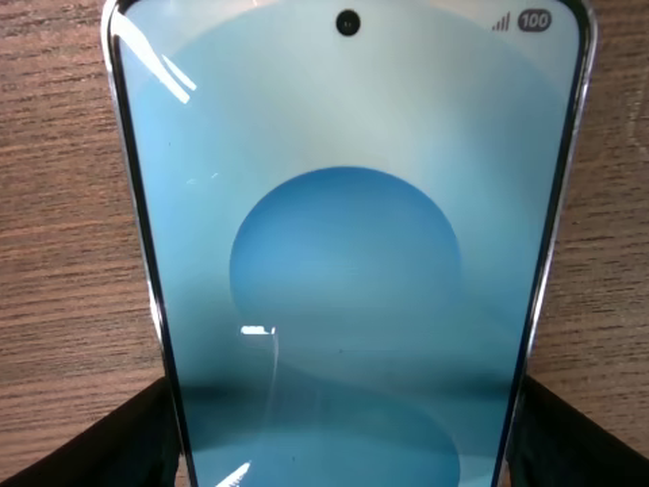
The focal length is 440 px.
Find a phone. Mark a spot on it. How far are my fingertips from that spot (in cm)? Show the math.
Where the fingertips would meet: at (340, 399), depth ~ 9.5 cm
Phone: at (350, 127), depth ~ 6.6 cm
Ahead = object depth - fingertip depth = 6.6 - 9.5 = -2.9 cm
Right of the fingertips ~ 0.2 cm
Down from the fingertips ~ -5.1 cm
Total distance = sqrt(ahead**2 + right**2 + down**2) = sqrt((-2.9)**2 + 0.2**2 + (-5.1)**2) = 5.9 cm
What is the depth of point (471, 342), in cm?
7.9
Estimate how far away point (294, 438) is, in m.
0.086
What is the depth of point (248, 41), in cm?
6.1
